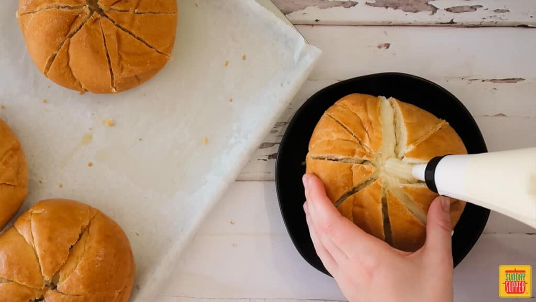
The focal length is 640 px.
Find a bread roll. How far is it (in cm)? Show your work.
Pixel: (365, 158)
Edges: (343, 98), (423, 241)
Apparent size = sqrt((423 - 343)^2 + (241 - 98)^2) = 164 px
True size ≈ 12.8 cm
Distance = focal length * true size / apparent size = 640 * 12.8 / 164 = 50.0 cm
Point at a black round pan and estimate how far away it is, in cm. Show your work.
Pixel: (384, 88)
Edges: (275, 171), (479, 130)
Apparent size = sqrt((479 - 275)^2 + (171 - 130)^2) = 208 px
True size ≈ 17.8 cm
Distance = focal length * true size / apparent size = 640 * 17.8 / 208 = 54.8 cm
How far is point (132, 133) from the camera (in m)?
0.565
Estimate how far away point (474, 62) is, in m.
0.574
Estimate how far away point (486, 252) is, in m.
0.569
